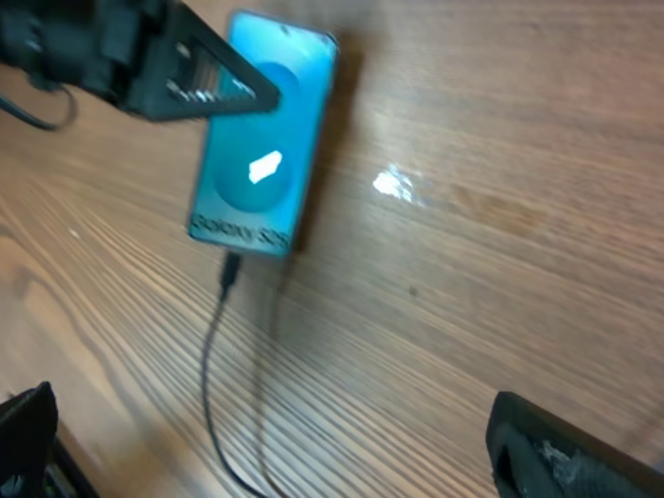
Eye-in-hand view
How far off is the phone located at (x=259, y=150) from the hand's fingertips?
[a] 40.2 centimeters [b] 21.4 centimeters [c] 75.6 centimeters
[b] 21.4 centimeters
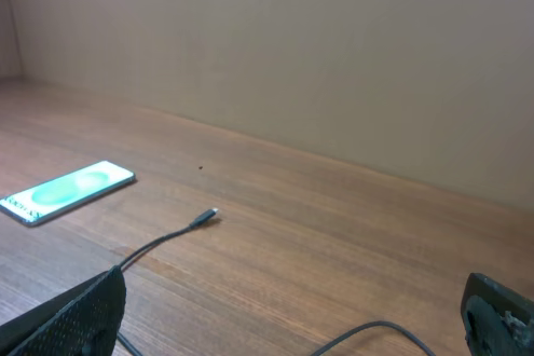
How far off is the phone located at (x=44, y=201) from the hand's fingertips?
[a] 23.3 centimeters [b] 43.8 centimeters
[b] 43.8 centimeters
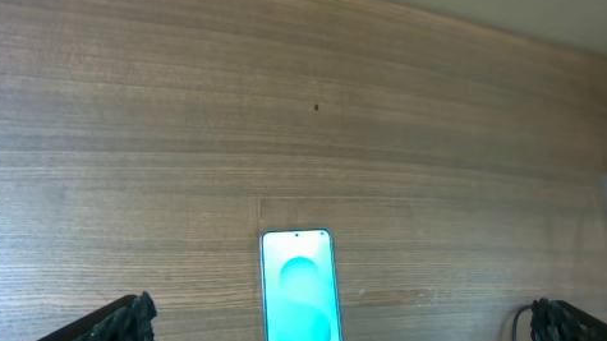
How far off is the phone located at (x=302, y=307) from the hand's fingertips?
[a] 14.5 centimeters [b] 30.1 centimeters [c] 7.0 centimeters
[b] 30.1 centimeters
